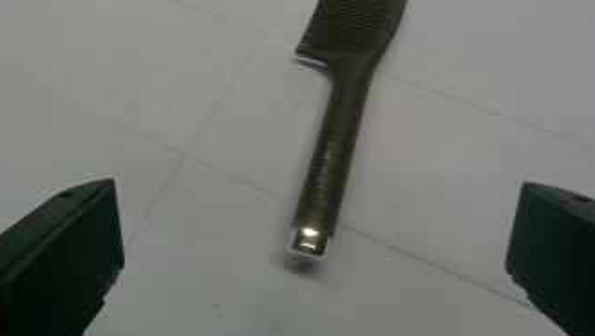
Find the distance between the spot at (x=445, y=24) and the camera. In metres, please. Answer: approximately 0.244m
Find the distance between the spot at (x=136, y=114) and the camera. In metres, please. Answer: approximately 0.214m
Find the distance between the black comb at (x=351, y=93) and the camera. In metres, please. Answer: approximately 0.205m
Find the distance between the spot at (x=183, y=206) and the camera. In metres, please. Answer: approximately 0.192m
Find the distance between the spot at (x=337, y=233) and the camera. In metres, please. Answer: approximately 0.188m
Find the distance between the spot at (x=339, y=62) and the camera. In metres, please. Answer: approximately 0.218m
